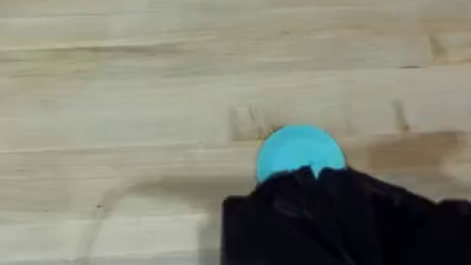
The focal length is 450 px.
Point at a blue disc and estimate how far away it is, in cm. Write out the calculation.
Location: (300, 146)
Opposite edges: (258, 155), (339, 146)
Span in the image = sqrt((339 - 258)**2 + (155 - 146)**2) = 81 px
True span ~ 10.7 cm
Depth = focal length * true span / span in the image = 450 * 10.7 / 81 = 59.4 cm
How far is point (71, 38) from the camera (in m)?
0.615
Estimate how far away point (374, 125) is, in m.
0.610
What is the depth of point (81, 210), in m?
0.584
